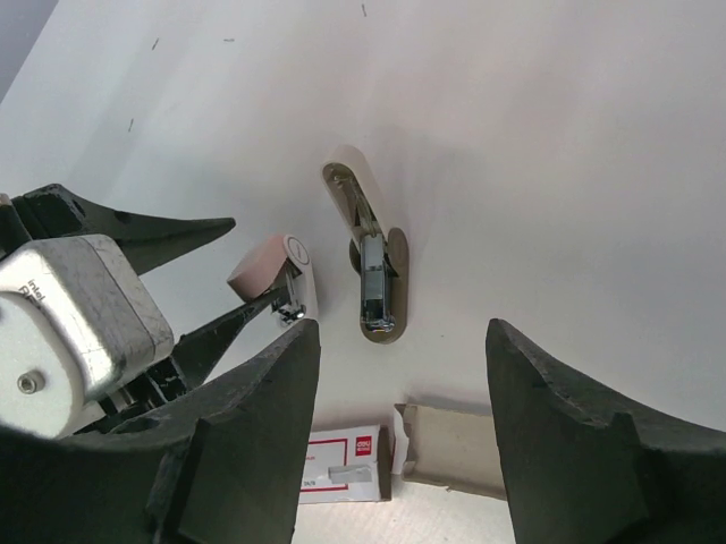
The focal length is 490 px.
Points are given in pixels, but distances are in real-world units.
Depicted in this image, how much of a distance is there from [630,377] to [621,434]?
7.19 inches

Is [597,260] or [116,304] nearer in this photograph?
[116,304]

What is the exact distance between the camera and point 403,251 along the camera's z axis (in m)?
0.29

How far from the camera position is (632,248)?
0.23 metres

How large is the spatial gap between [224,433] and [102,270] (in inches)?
3.47

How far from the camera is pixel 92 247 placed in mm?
141

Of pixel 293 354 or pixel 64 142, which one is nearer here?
pixel 293 354

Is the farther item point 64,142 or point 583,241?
point 64,142

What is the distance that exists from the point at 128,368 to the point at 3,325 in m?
0.03

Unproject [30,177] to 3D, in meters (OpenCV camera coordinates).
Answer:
(-0.342, -0.098, 0.535)

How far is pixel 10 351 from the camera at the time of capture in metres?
0.13

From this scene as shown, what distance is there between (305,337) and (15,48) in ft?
2.41

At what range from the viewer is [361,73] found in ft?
1.15

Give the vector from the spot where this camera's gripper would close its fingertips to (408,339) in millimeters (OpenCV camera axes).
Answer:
(15, 21, 130)

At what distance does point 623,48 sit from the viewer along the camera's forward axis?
25.9cm

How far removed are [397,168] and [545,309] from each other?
13.2 centimetres

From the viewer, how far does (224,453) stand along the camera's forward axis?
0.07 meters

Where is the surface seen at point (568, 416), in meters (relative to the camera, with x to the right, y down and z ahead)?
(0.033, 0.023, 0.075)

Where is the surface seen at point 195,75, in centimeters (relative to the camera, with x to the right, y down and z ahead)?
(-14.6, -17.4, 44.4)

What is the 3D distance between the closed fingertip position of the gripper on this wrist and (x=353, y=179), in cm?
12.3

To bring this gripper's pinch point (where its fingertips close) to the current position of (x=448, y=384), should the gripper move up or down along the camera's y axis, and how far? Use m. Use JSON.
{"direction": "down", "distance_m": 0.044}

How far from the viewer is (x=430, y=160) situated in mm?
303

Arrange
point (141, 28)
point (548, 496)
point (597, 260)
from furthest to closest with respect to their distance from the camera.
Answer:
point (141, 28) > point (597, 260) > point (548, 496)

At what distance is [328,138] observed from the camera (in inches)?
13.73

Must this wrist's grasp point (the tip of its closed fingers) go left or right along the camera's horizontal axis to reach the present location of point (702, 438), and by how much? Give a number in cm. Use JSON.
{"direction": "right", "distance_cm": 3.1}

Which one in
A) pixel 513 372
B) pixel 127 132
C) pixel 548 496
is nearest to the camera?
pixel 548 496

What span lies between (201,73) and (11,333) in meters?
0.37
